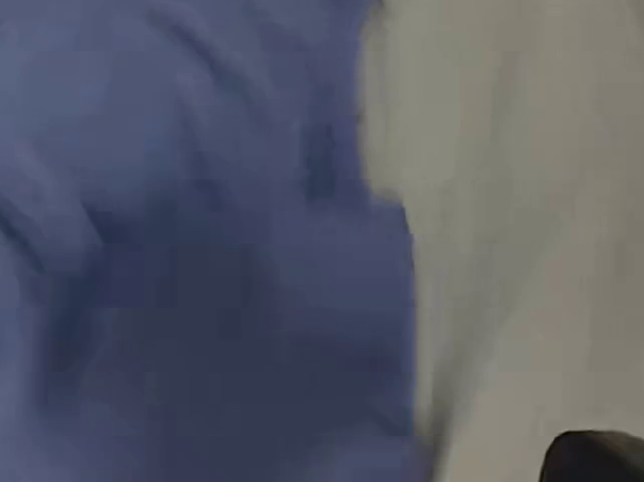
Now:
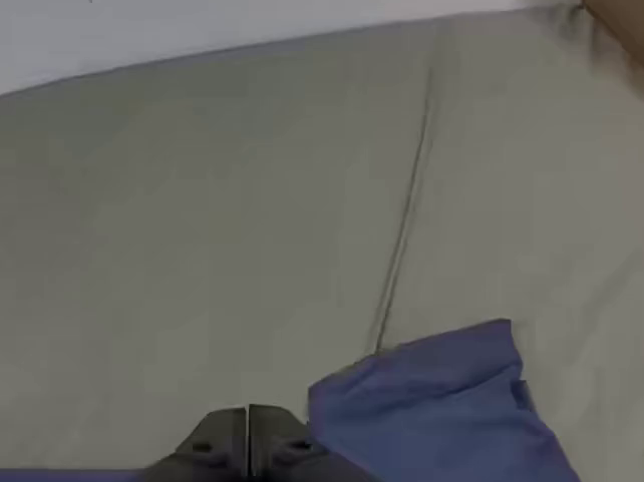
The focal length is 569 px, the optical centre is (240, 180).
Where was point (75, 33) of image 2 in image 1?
out of view
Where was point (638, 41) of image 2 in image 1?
out of view
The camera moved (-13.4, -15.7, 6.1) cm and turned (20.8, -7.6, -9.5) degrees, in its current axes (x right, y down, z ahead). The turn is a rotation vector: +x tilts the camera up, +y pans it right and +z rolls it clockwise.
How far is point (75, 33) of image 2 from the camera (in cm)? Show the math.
In image 1: out of view, so can't triangulate
Depth ≈ 109.0 cm
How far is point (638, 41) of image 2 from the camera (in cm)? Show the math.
In image 1: out of view, so can't triangulate
Depth ≈ 68.6 cm
